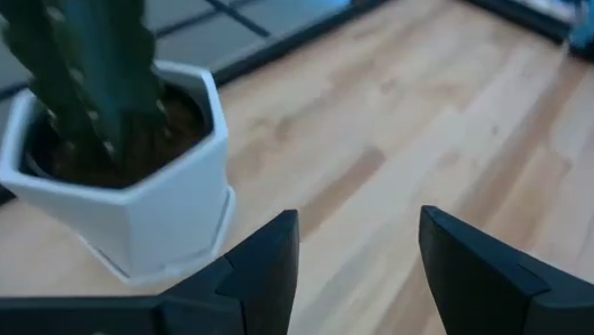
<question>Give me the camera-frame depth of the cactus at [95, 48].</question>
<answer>7.4 inches</answer>
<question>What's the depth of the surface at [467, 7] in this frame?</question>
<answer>28.4 inches</answer>
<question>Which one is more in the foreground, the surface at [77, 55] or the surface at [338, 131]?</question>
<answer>the surface at [77, 55]</answer>
